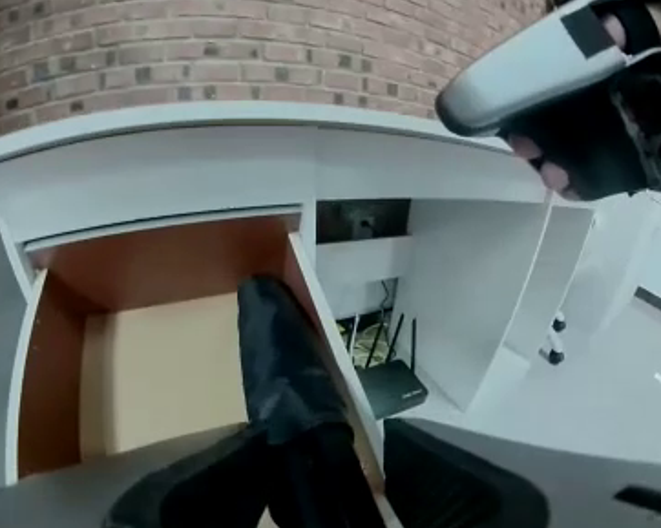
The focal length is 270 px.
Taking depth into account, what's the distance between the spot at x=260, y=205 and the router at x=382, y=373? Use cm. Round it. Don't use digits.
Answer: Seventy-nine centimetres.
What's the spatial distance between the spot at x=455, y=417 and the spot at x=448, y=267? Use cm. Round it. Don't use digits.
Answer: Forty-eight centimetres.
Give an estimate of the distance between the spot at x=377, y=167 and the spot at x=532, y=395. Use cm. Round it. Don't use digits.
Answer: One hundred six centimetres.
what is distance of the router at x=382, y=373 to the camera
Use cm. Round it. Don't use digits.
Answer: Eighty-nine centimetres.
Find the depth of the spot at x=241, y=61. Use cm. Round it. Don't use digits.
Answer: Sixty-four centimetres.
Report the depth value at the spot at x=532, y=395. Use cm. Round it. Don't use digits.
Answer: Eighty-four centimetres.
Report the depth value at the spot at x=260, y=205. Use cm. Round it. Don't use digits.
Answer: Twenty-eight centimetres.
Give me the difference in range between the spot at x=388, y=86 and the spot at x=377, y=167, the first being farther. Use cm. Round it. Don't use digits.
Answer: Fifty-one centimetres.
